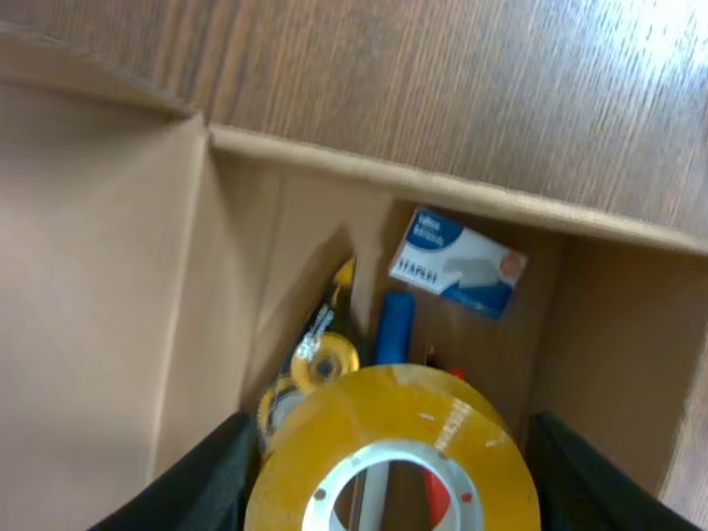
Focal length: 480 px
As far as I can tell, the surface at (183, 180) is 113 mm from the camera.
Of the surface at (165, 278) and the surface at (457, 52), the one sitting further away is the surface at (457, 52).
The distance between the lens and the surface at (440, 74) is 201 mm.
Of the surface at (630, 297) and the surface at (435, 171), the more remote from the camera is the surface at (435, 171).
